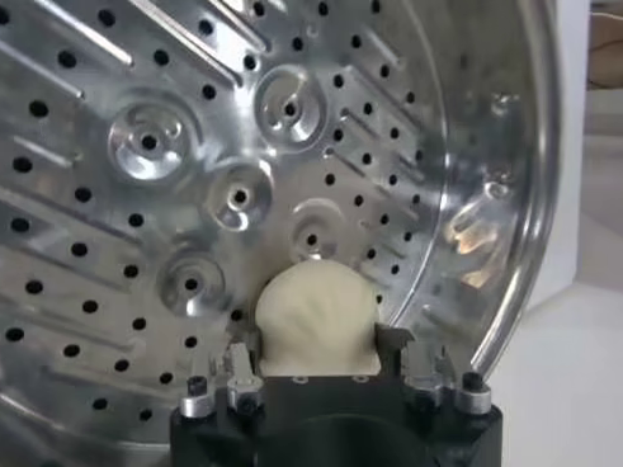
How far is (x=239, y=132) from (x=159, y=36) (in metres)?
0.054

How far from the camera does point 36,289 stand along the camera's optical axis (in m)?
0.178

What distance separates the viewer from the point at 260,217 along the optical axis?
224 millimetres

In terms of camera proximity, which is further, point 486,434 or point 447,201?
point 447,201

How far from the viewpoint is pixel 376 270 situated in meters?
0.269

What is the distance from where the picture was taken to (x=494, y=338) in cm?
25.9

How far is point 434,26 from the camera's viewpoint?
0.756ft

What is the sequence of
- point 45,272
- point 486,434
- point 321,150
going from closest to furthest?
point 486,434
point 45,272
point 321,150

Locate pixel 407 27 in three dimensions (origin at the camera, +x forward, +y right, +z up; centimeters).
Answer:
(23.5, 5.4, 11.5)

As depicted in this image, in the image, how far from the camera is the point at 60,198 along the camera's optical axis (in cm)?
17.3

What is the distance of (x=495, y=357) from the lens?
0.258m

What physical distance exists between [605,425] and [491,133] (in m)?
0.403

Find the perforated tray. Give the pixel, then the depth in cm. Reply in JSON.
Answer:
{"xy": [147, 190], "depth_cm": 19.0}

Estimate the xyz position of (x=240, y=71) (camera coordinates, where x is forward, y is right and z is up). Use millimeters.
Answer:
(200, -34, 77)

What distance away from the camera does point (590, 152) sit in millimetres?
1160

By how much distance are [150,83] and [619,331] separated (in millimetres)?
654

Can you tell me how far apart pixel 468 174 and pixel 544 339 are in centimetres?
43.3

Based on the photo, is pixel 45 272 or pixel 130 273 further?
pixel 130 273
